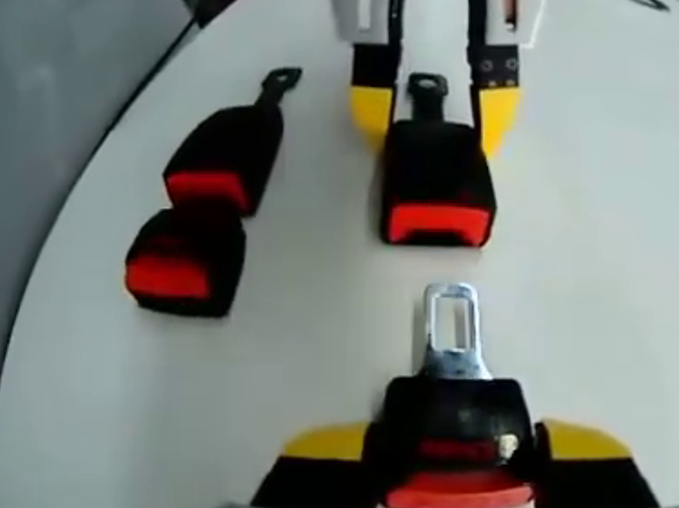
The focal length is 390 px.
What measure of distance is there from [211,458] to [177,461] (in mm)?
17

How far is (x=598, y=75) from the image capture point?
275 millimetres

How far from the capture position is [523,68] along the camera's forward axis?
277mm

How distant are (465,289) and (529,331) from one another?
0.033 m

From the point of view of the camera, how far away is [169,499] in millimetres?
121

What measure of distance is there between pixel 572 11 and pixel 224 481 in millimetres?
626

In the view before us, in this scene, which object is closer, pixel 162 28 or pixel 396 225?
pixel 396 225

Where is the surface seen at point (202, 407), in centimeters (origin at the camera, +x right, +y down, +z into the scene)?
(-5.9, 6.1, 14.3)

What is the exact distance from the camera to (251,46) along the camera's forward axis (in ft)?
1.070

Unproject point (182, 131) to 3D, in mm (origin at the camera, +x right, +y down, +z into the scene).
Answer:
(-117, -85, 252)

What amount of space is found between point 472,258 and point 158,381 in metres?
0.155

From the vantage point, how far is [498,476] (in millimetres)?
95

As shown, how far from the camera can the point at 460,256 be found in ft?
0.563

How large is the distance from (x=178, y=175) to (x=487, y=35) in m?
0.162

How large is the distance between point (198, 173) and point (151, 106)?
16.4 centimetres

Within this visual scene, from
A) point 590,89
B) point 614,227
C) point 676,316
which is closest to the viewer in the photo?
point 676,316

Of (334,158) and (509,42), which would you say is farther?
(334,158)

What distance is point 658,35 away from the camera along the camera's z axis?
1.263 feet

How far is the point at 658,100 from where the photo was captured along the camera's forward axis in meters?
0.254

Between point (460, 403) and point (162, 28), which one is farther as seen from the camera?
point (162, 28)

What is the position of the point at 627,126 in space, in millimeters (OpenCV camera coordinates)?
(219, -105, 228)

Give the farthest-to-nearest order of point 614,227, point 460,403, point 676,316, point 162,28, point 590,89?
point 162,28 → point 590,89 → point 614,227 → point 676,316 → point 460,403

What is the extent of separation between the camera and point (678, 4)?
24.54 inches
